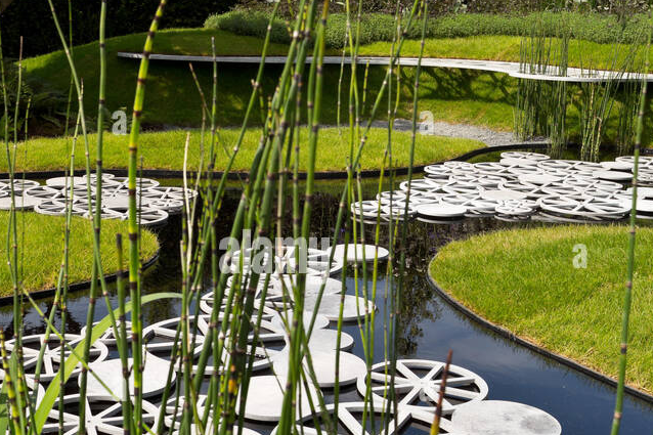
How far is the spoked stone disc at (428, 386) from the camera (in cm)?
277.5
